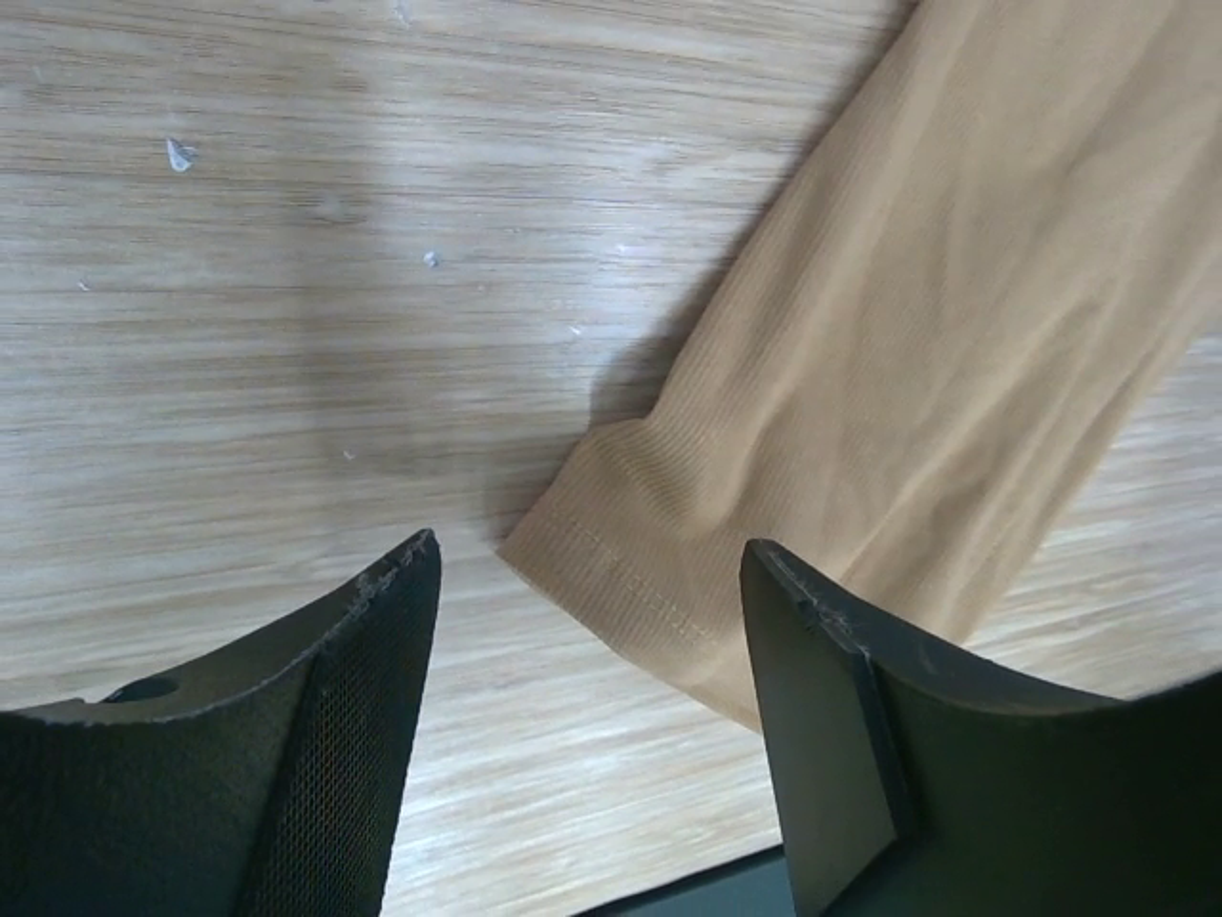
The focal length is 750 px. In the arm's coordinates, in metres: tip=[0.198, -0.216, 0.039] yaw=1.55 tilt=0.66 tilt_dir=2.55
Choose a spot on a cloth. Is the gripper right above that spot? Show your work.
Cloth: at (923, 352)
Spot straight below the gripper: (556, 512)
Offset right in the image ≈ 0.109 m
Offset up in the image ≈ 0.027 m
Image right, in the arm's axes = (cos(yaw), sin(yaw)) = (cos(1.55), sin(1.55)) = (0.021, 1.000)
Image up, in the arm's axes = (-sin(yaw), cos(yaw)) = (-1.000, 0.021)
Move = offset right × image right + offset up × image up = 0.109 × (0.021, 1.000) + 0.027 × (-1.000, 0.021) = (-0.025, 0.110) m
Target = tip + move = (0.198, -0.216) + (-0.025, 0.110) = (0.173, -0.106) m
Length of the move = √((-0.025)² + 0.110²) = 0.113 m
Lined up (within 0.02 m)? 0.113 ≥ 0.02, so no
